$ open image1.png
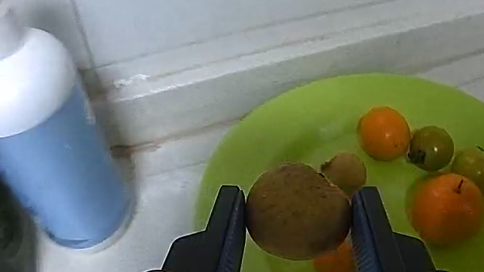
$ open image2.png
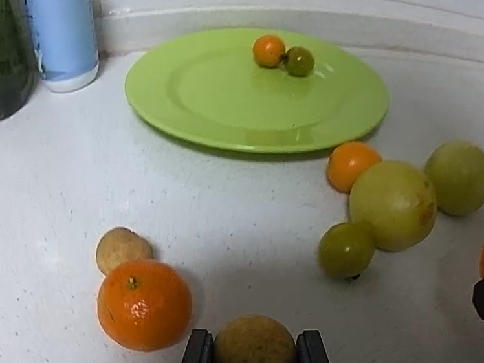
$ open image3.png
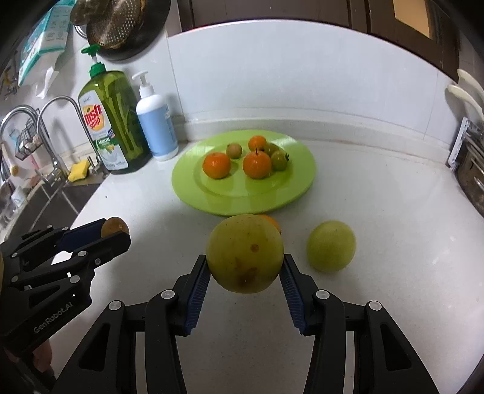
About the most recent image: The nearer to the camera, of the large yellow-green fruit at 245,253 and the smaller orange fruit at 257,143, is the large yellow-green fruit.
